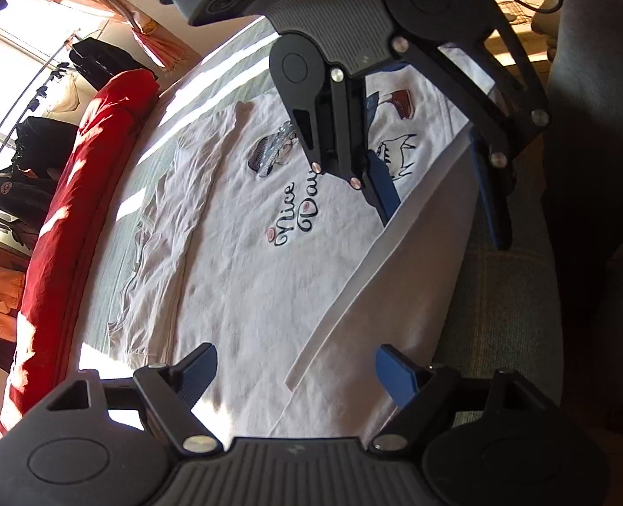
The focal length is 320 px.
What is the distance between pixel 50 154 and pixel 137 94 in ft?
4.549

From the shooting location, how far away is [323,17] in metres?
0.127

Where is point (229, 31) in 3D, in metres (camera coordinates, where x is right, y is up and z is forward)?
(-0.472, 1.354, 1.581)

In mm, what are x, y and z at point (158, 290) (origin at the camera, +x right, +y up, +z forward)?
(-174, -41, 338)

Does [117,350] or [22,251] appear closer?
[117,350]

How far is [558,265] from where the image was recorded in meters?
0.144

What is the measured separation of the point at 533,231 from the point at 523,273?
2.7 centimetres

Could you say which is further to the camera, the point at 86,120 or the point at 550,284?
the point at 86,120

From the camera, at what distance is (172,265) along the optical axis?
0.336m

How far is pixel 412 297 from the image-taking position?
0.544 ft

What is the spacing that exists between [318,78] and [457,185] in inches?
3.82

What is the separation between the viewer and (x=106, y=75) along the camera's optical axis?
5.446 ft

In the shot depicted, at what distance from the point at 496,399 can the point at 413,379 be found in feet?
0.111

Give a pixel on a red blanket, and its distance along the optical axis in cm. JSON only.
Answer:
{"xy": [78, 223], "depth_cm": 67.2}

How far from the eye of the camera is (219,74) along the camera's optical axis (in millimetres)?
612

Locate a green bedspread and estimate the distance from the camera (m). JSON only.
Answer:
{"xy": [499, 301], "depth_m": 0.149}

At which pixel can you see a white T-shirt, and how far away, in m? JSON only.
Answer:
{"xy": [265, 280], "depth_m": 0.253}

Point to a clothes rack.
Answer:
[12,129]

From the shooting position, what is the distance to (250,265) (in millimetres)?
271

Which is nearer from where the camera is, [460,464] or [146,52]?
[460,464]

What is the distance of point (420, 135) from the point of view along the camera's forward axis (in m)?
0.223
